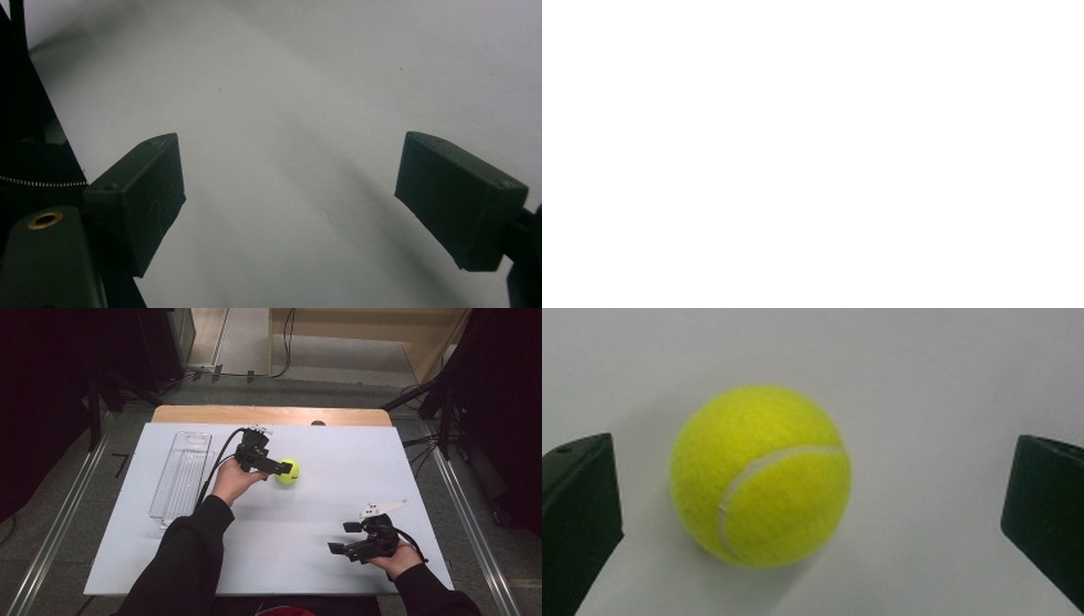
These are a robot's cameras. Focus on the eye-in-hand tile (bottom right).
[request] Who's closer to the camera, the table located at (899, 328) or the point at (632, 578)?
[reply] point at (632, 578)
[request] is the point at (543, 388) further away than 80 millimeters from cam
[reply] Yes
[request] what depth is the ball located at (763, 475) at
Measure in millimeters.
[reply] 130
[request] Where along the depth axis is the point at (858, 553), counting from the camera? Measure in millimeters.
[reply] 201
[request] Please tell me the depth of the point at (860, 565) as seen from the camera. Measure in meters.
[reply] 0.199
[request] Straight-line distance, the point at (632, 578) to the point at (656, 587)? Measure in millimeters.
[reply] 10
